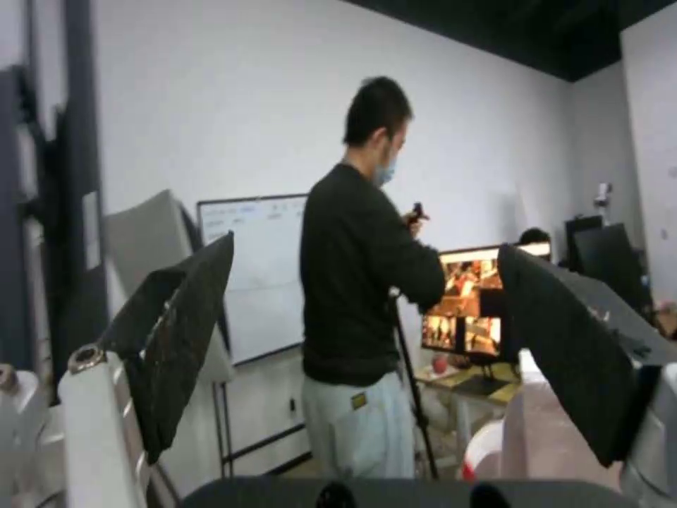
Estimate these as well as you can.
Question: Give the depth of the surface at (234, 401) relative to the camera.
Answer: 2.80 m

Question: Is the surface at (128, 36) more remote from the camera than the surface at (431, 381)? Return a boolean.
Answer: true

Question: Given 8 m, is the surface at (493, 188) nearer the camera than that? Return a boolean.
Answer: true

